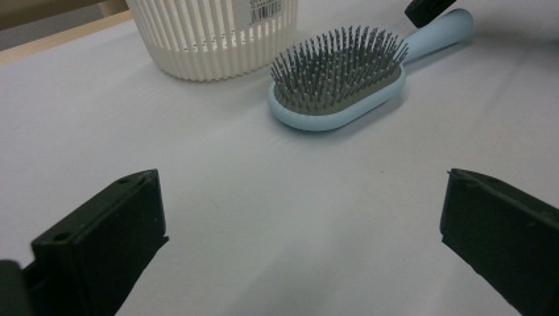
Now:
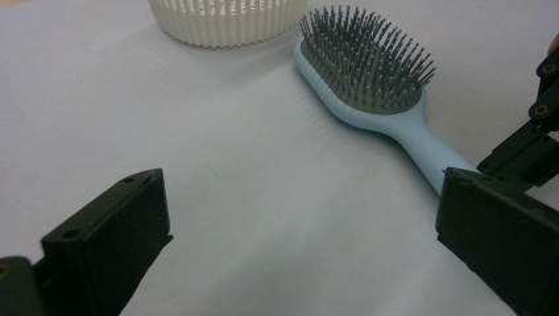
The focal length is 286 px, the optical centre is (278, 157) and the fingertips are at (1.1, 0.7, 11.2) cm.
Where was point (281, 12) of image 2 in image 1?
[271, 41]
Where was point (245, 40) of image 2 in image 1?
[239, 70]
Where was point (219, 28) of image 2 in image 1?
[213, 62]
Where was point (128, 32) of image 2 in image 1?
[127, 74]
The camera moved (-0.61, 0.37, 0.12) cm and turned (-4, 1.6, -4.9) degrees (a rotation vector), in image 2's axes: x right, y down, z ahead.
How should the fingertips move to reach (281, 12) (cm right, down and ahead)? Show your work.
In image 1: (271, 41)
Lens distortion: small
Without the rotation = (271, 41) rotated by (4, -1.6, 4.9) degrees = (274, 16)
Parallax in x = 274 - 281 = -7 px, too small to triangulate
Depth ≈ 24.0 cm
Right of the camera = (x - centre x) * depth / focal length = (281 - 278) * 24.0 / 286 = 0.3 cm
Down from the camera = (y - centre y) * depth / focal length = (12 - 157) * 24.0 / 286 = -12.2 cm
From the fingertips = (right, down, depth) - fingertips = (0.3, -12.2, 24.0) - (1.1, 0.7, 11.2) = (-0.8, -12.9, 12.8) cm
Is that point where the fingertips would close? no
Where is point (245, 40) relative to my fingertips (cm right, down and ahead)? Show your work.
In image 1: (239, 70)
Lens distortion: small
Without the rotation = (239, 70) rotated by (4, -1.6, 4.9) degrees = (238, 44)
Parallax in x = 238 - 245 = -7 px, too small to triangulate
Depth ≈ 24.3 cm
Right of the camera = (x - centre x) * depth / focal length = (245 - 278) * 24.3 / 286 = -2.8 cm
Down from the camera = (y - centre y) * depth / focal length = (40 - 157) * 24.3 / 286 = -9.9 cm
From the fingertips = (right, down, depth) - fingertips = (-2.8, -9.9, 24.3) - (1.1, 0.7, 11.2) = (-3.9, -10.6, 13.1) cm
Is that point where the fingertips would close? no
